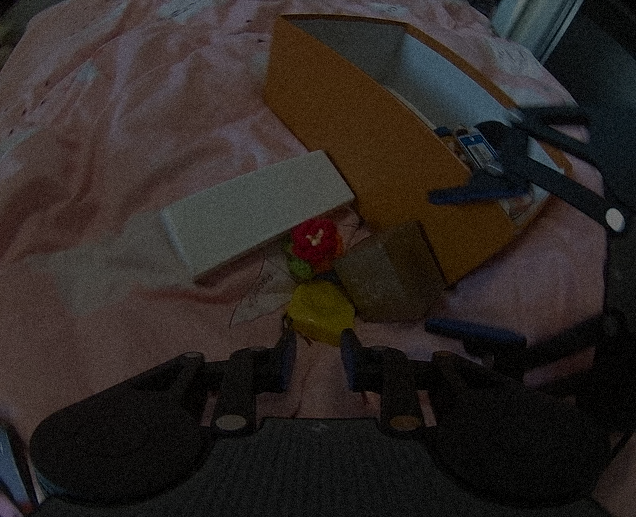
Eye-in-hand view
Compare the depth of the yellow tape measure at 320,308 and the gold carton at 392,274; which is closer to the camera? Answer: The nearer one is the gold carton.
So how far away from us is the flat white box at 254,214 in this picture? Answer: Depth: 217 millimeters.
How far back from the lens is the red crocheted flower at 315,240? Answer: About 214 millimeters from the camera.
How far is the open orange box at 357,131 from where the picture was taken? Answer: The depth is 218 millimeters.
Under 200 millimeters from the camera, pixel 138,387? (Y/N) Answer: Y.
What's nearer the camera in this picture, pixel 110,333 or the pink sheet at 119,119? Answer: Going with pixel 110,333.
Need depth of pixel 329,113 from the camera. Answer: About 234 millimeters.
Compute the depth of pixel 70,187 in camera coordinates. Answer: That's 184 millimeters.
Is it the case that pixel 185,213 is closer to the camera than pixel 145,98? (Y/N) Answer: Y.
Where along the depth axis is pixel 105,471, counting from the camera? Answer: The depth is 35 millimeters.
